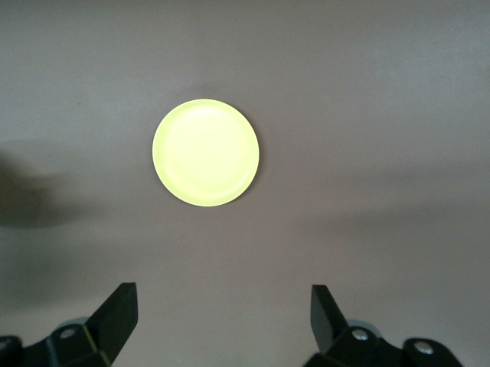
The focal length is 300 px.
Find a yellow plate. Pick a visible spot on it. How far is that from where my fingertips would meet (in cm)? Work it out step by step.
Where the fingertips would meet: at (227, 292), depth ≈ 16.4 cm
Yellow plate: at (205, 151), depth ≈ 52.5 cm
Forward = object depth − fingertip depth = 52.5 − 16.4 = 36.1 cm
Right of the fingertips ≈ -6.2 cm
Down from the fingertips ≈ -11.8 cm
Straight-line distance = √(forward² + right² + down²) = √(36.1² + (-6.2)² + (-11.8)²) = 38.5 cm
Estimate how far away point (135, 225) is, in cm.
56.7
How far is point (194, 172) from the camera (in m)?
0.53
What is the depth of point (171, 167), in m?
0.53
